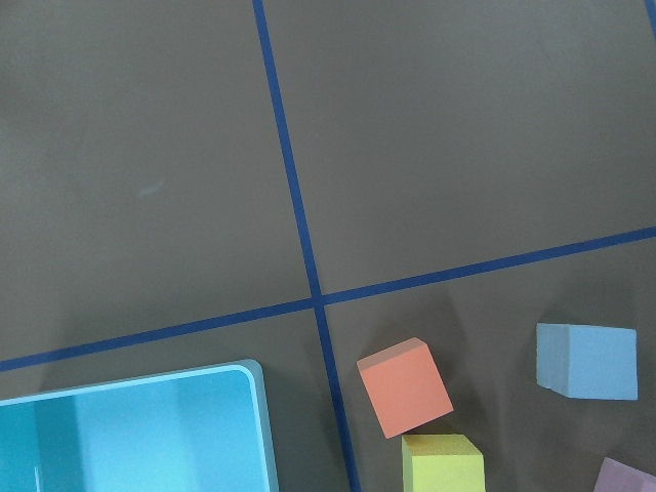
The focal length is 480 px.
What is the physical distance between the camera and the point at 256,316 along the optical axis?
1.528 feet

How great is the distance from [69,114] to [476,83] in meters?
0.415

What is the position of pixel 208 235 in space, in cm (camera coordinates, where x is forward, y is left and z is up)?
(47.2, 11.8, 1.3)

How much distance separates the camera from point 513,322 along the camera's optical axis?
46.6 cm

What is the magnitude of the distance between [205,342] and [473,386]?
26.3cm

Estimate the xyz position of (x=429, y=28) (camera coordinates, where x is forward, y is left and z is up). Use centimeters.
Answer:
(48.9, -10.5, 22.6)

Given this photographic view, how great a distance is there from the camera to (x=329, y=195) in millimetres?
475

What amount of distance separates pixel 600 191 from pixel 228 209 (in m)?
0.373

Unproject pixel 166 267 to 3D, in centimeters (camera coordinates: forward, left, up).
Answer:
(47.0, 15.9, -1.9)

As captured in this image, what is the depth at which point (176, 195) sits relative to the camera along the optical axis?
47.5 cm

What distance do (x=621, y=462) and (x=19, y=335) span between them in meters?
0.597

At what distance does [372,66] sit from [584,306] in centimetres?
32.0

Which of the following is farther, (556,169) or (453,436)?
(556,169)

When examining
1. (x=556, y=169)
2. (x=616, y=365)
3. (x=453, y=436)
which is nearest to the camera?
(x=616, y=365)

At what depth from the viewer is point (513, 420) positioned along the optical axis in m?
0.458

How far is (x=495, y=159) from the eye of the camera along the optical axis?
479mm

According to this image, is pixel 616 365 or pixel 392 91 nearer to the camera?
pixel 616 365

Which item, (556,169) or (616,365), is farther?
(556,169)

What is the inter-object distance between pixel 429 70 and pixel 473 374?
12.11 inches

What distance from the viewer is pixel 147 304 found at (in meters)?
0.467

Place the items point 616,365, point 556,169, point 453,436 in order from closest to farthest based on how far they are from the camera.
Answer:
point 616,365 → point 453,436 → point 556,169

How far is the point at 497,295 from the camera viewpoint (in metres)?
0.468

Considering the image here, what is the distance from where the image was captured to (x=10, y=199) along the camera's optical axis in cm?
47.5
